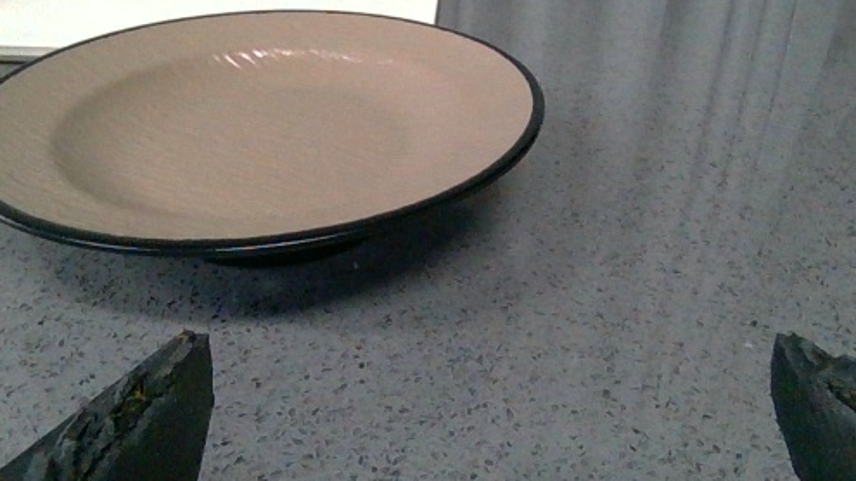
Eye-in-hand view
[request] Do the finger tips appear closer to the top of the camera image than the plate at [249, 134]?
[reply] no
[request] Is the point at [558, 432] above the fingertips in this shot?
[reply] no
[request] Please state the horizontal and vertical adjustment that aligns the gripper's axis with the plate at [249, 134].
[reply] 8.7 centimeters to the left / 6.2 centimeters down
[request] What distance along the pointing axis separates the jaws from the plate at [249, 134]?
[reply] 21.0 centimeters
